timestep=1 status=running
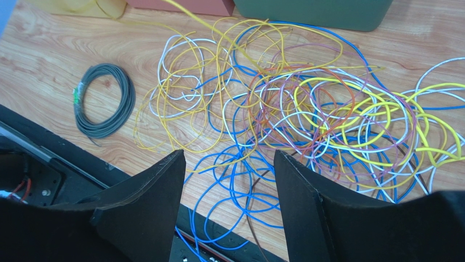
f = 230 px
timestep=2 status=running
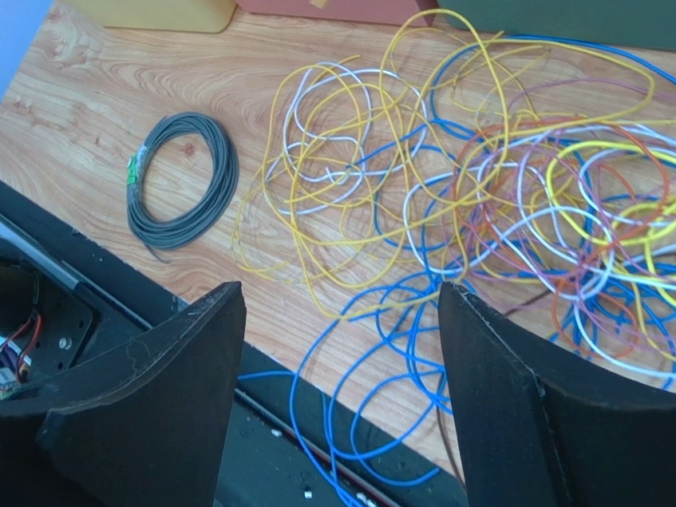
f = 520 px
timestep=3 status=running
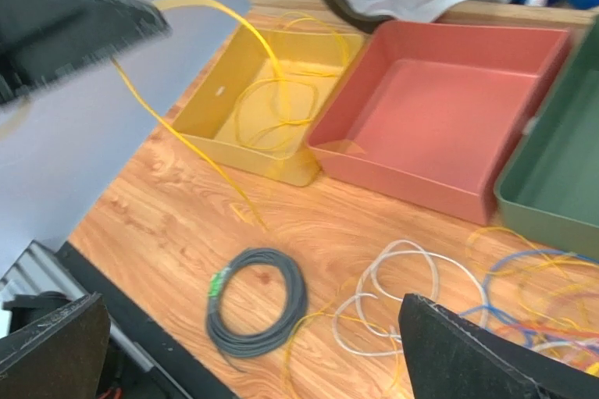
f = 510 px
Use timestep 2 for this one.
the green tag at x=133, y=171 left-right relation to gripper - left
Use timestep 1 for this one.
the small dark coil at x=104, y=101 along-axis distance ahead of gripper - 19.9 cm
